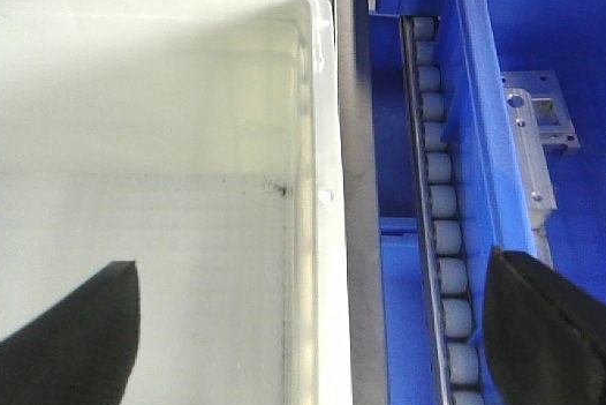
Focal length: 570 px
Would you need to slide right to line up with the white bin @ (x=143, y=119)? No.
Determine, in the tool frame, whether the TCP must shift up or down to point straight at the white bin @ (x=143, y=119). Down.
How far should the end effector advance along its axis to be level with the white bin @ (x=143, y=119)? 310 mm.
